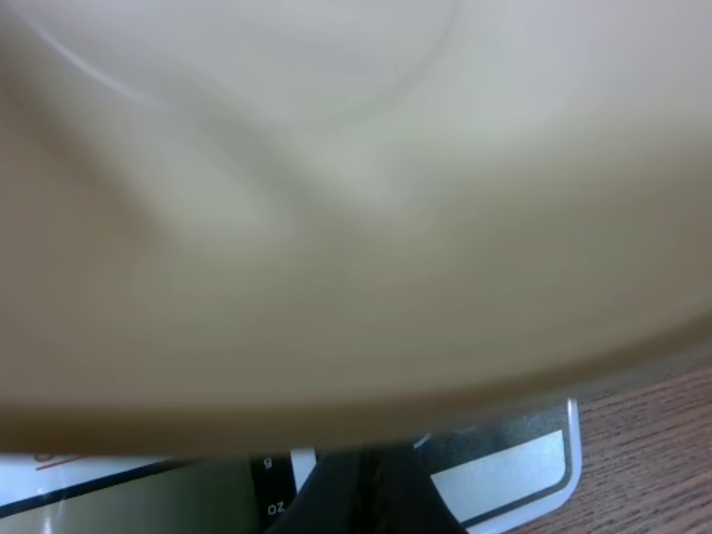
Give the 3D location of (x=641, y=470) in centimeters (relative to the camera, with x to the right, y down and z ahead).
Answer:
(9.5, 6.8, 15.5)

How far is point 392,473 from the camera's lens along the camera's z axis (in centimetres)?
6.8

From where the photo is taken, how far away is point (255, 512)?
0.102 m

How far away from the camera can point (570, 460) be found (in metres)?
0.128

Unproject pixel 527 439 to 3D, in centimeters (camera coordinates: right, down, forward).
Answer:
(4.5, 4.5, 12.4)

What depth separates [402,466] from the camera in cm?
7.0

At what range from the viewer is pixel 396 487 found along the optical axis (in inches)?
2.55

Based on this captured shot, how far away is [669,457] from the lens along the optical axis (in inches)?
6.25

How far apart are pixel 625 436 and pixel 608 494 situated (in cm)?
1.9

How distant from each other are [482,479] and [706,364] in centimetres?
10.8

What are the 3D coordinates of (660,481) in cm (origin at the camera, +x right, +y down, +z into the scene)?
(10.3, 7.3, 15.7)

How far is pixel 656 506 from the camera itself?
0.155 m

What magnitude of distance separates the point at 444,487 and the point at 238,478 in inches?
1.95

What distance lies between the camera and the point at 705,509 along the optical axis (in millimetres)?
162

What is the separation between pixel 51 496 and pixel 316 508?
0.062m

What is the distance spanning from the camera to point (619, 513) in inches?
5.94

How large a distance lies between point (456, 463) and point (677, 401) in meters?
0.098
